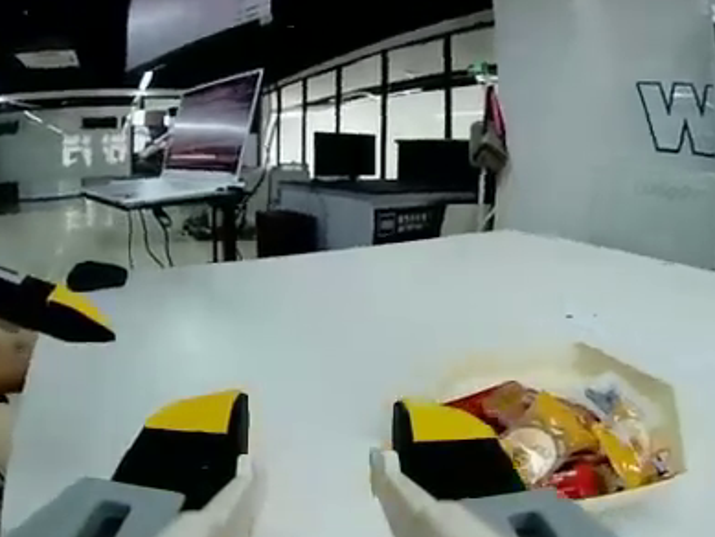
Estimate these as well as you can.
**Question:** What's the camera depth reading for the point at column 92, row 144?
Options: 3.21 m | 6.83 m | 9.95 m | 4.68 m
**Answer:** 4.68 m

**Question:** Pick the nearer of the point at column 528, row 335 and the point at column 447, row 234.
Options: the point at column 447, row 234 | the point at column 528, row 335
**Answer:** the point at column 528, row 335

**Question:** Which one is less deep in the scene, the point at column 429, row 267 or the point at column 488, row 67?
Options: the point at column 488, row 67 | the point at column 429, row 267
**Answer:** the point at column 429, row 267

**Question:** Please determine whether the point at column 605, row 291 is closer to the camera than the point at column 96, row 107.
Options: Yes | No
**Answer:** Yes

